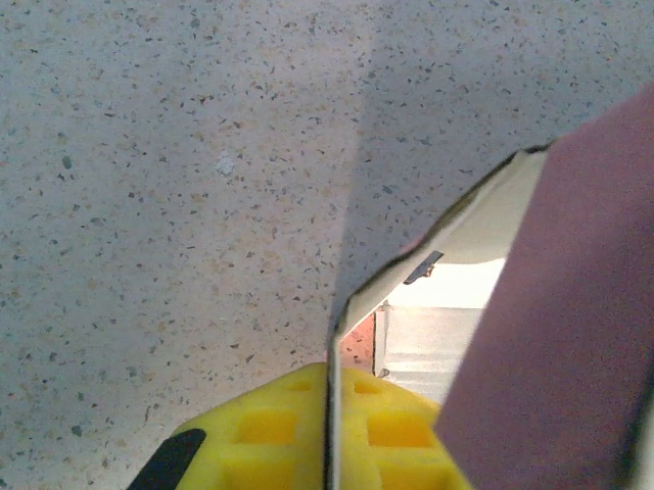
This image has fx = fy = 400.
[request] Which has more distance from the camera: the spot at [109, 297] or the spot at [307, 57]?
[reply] The spot at [307, 57].
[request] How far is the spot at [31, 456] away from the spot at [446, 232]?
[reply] 183 millimeters.
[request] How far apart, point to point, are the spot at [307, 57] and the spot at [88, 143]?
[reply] 104 millimeters.
